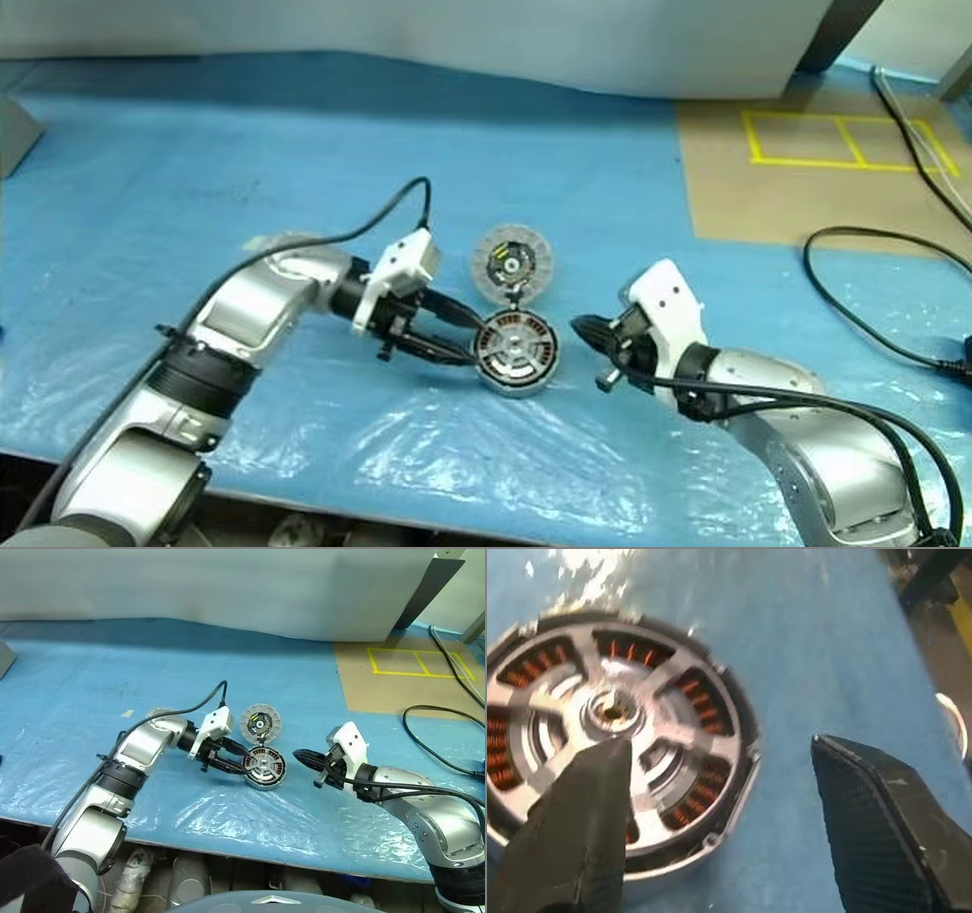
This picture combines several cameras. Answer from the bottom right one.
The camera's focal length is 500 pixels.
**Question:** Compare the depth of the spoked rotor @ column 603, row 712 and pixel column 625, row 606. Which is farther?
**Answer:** Pixel column 625, row 606 is farther.

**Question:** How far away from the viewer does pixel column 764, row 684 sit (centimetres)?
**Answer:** Around 21.8 cm.

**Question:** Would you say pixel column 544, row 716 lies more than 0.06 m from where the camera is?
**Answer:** yes

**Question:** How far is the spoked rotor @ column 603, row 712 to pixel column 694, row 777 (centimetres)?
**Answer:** Best guess: 3.4 cm.

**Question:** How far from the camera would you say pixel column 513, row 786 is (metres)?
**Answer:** Close to 0.130 m.

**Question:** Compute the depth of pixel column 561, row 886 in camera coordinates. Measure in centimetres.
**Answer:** Roughly 6.1 cm from the viewpoint.

